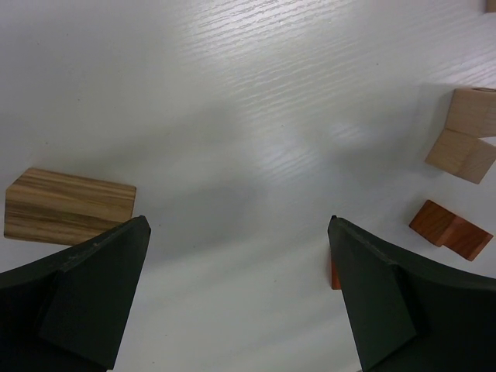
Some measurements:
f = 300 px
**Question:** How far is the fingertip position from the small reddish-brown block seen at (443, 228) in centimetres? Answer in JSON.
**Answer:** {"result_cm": 19.0}

